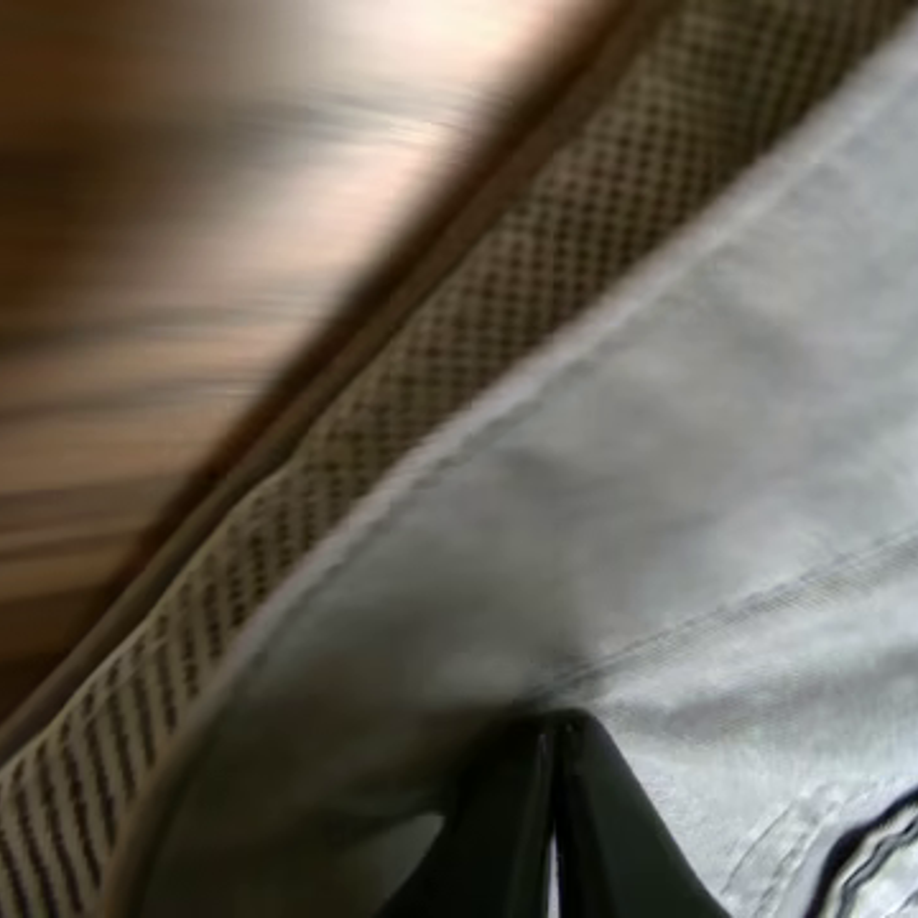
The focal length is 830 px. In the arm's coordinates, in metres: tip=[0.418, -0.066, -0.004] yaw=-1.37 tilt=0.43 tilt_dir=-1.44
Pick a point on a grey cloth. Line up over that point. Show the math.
Grey cloth: pixel (896, 518)
Spot straight below the gripper: (538, 736)
Gap right in the picture ≈ 0.052 m
Gap up in the picture ≈ 0.017 m
Picture right, in the arm's axes = (cos(yaw), sin(yaw)) = (cos(-1.37), sin(-1.37)) = (0.199, -0.980)
Picture up, in the arm's axes = (-sin(yaw), cos(yaw)) = (0.980, 0.199)
Move = gap right × picture right + gap up × picture up = 0.052 × (0.199, -0.980) + 0.017 × (0.980, 0.199) = (0.027, -0.048) m
Target = tip + move = (0.418, -0.066) + (0.027, -0.048) = (0.445, -0.114) m
Distance to move = √(0.027² + (-0.048)²) = 0.055 m
Lined up before moving (within 0.02 m)? 0.055 ≥ 0.02, so no
